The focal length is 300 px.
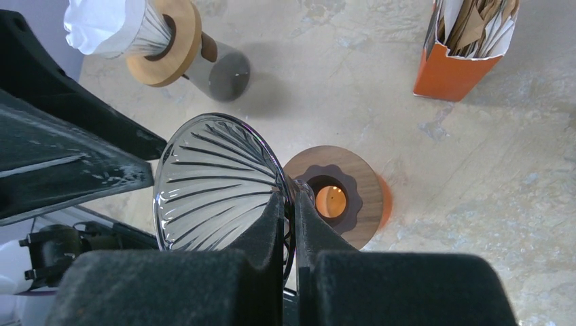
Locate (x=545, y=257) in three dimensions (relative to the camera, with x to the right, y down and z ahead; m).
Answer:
(0.261, 0.093, 0.301)

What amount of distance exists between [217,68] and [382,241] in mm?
327

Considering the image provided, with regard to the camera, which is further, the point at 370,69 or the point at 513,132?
the point at 370,69

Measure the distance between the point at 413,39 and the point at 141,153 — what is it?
350 millimetres

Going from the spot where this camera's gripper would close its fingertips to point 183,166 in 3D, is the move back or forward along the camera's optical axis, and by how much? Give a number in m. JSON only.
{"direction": "forward", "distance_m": 0.034}

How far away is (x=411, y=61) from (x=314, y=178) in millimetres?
226

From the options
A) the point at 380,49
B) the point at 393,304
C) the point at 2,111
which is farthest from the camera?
the point at 380,49

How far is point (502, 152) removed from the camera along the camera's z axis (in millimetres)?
326

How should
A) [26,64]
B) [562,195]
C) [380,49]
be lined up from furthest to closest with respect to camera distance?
[380,49]
[562,195]
[26,64]

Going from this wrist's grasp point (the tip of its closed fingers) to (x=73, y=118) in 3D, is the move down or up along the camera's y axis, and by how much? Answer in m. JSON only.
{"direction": "up", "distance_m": 0.046}

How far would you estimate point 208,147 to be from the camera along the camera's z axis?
17.8cm

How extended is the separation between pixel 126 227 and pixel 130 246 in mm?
40

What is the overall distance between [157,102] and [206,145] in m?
0.446

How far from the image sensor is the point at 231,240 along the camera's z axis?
19.2cm

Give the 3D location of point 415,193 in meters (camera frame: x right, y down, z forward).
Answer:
(0.148, 0.032, 0.358)

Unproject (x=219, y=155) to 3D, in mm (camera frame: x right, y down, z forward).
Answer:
(-45, -8, 180)

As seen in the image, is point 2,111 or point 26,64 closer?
point 2,111

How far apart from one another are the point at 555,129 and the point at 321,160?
0.260 metres

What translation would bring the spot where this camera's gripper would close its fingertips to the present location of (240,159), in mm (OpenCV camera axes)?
(-30, -20, 27)

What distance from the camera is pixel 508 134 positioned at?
0.325 m

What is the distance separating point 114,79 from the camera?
619 mm

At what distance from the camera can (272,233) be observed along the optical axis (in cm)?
9.2

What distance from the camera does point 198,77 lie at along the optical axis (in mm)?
416

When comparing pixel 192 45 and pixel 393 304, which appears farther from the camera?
pixel 192 45

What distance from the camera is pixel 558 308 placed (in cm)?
29.3

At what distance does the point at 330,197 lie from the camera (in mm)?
274

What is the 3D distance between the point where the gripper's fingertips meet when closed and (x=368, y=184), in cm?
11.3
